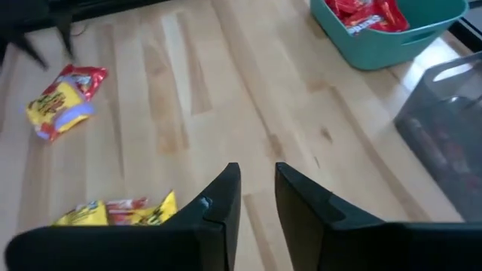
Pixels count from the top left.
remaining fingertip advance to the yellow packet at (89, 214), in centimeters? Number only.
11.8
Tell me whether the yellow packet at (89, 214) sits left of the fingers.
Yes.
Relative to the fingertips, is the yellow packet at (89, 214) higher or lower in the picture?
Lower.
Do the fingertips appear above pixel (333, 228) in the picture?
Yes.
